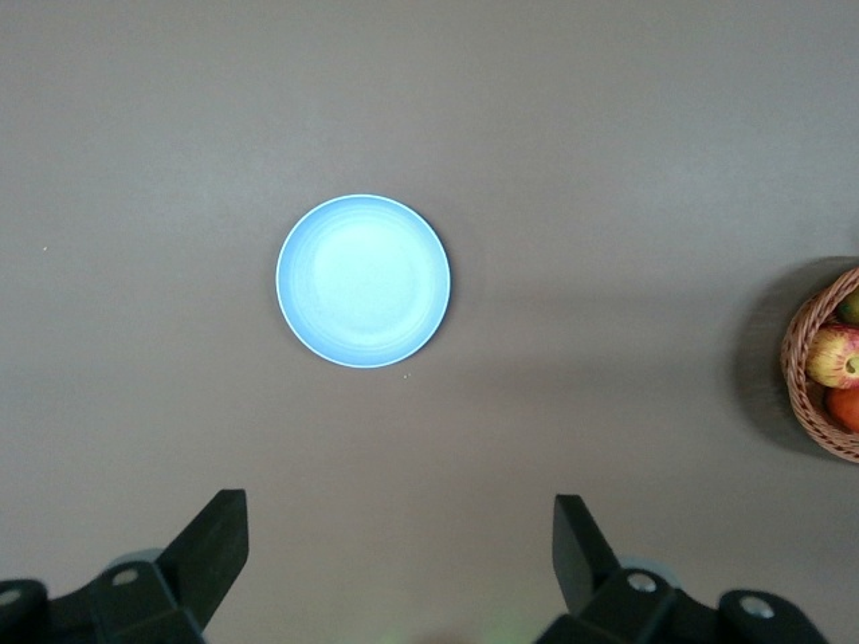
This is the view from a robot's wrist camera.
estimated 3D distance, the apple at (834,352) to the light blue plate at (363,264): 53.2 cm.
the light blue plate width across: 19.9 cm.
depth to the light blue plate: 61.0 cm.
